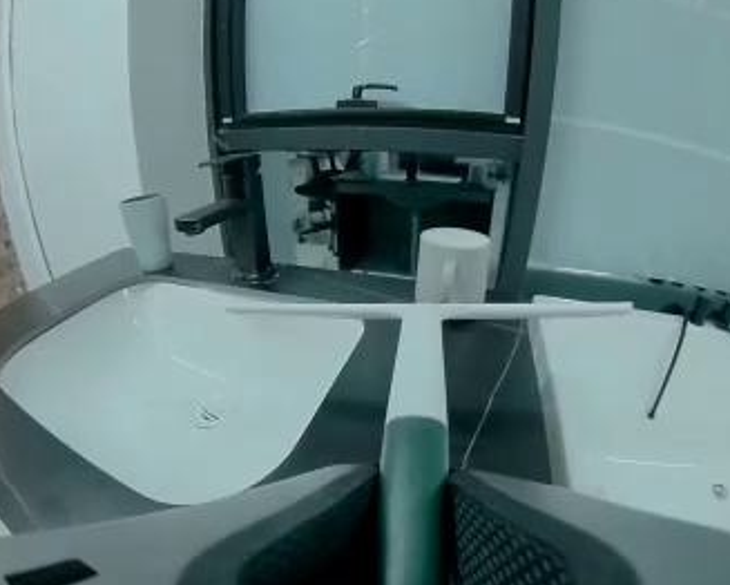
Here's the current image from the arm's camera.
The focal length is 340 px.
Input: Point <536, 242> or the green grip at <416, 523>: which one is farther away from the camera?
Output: Point <536, 242>
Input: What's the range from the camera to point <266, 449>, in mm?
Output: About 360mm
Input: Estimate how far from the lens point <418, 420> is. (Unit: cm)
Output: About 11cm
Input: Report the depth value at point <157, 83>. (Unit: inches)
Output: About 30in
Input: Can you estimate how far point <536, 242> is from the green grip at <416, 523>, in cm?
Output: About 93cm
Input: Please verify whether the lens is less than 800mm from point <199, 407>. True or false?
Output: True
